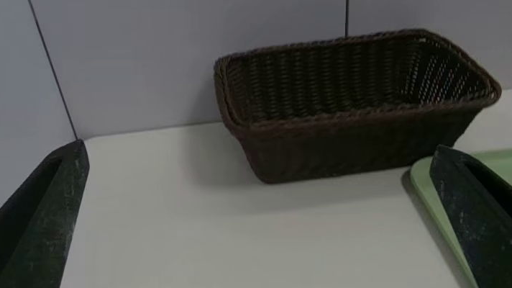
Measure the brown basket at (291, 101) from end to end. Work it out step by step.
True size ≈ 28.6 cm
Edges: (224, 121), (499, 86)
Apparent size = √((499 - 224)² + (121 - 86)²) = 277 px
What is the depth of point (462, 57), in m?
0.542
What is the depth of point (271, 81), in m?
0.631
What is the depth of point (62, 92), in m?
0.660
